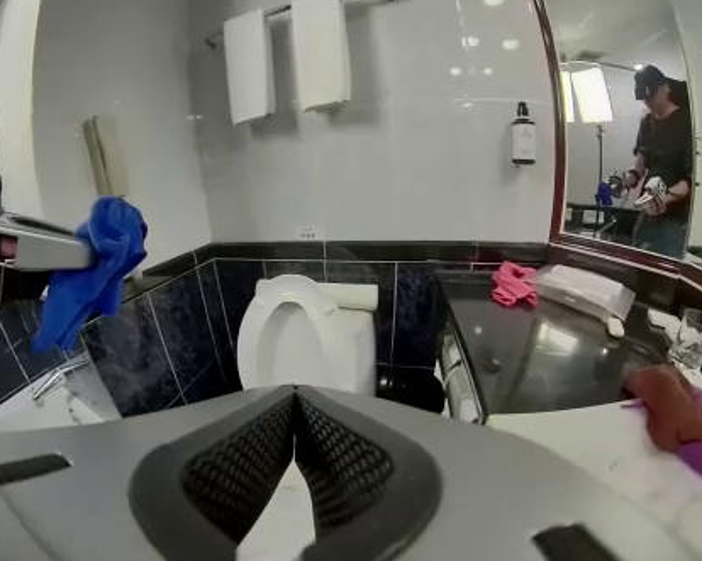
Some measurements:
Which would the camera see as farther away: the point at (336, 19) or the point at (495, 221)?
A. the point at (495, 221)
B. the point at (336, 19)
A

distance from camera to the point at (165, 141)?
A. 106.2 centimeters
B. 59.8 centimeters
B

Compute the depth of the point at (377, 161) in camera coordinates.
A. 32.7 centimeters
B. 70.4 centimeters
B

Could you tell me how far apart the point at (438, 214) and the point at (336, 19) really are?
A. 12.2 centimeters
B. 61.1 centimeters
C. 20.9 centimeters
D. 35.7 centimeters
B

